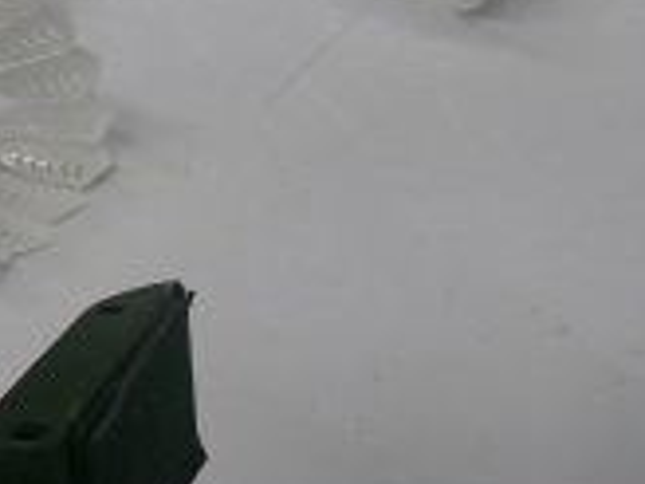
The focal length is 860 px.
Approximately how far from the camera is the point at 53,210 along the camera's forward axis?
0.681 feet

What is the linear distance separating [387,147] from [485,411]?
0.08 m

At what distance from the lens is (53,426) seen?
0.223ft

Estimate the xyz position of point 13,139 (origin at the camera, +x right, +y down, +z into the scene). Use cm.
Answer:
(-7.3, -2.4, 21.2)

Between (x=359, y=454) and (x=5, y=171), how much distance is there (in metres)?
0.12

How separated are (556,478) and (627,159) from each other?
8.1 cm

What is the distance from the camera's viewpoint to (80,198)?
0.687ft

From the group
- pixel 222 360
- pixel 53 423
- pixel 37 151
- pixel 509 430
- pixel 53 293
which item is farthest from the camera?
pixel 37 151

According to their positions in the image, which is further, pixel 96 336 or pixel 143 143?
pixel 143 143

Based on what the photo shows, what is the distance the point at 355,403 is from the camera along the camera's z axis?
15.2 cm

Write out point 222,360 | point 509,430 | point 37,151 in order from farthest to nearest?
point 37,151 > point 222,360 > point 509,430

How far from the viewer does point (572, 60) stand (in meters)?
0.21

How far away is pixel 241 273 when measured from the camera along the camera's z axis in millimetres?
181

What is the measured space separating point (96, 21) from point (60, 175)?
8.0cm

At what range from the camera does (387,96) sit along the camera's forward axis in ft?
0.71

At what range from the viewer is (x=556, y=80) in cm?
21.0

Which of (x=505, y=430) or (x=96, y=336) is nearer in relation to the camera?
(x=96, y=336)

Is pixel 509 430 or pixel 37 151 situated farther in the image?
pixel 37 151

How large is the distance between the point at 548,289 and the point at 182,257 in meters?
0.08

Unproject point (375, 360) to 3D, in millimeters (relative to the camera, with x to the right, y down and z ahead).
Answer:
(10, 22, 158)

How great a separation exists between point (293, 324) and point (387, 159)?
0.169 ft

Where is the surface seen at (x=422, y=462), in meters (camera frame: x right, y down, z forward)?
(0.017, 0.037, 0.140)

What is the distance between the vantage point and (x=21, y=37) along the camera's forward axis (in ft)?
0.66
